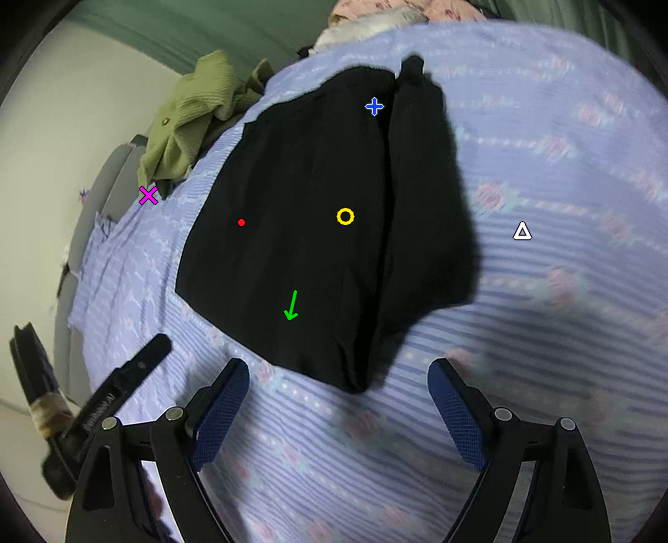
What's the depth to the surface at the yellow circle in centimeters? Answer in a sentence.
Along the camera's viewing axis, the surface at the yellow circle is 15.8cm out.

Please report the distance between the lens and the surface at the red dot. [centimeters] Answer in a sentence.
The z-distance from the camera to the surface at the red dot is 23.3cm.

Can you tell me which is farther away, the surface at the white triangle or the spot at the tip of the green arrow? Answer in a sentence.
Of the surface at the white triangle and the spot at the tip of the green arrow, the camera is farther from the spot at the tip of the green arrow.

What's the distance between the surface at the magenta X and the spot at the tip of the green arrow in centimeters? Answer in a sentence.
Measured point to point, the surface at the magenta X and the spot at the tip of the green arrow are 121.8cm apart.

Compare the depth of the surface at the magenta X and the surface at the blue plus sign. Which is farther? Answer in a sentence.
Checking the surface at the magenta X against the surface at the blue plus sign, the farther from the camera turns out to be the surface at the magenta X.

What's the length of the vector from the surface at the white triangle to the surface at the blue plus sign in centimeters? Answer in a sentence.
The vector from the surface at the white triangle to the surface at the blue plus sign has a length of 14.6cm.

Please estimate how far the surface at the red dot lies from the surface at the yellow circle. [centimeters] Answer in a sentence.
The direct distance between the surface at the red dot and the surface at the yellow circle works out to 12.5cm.

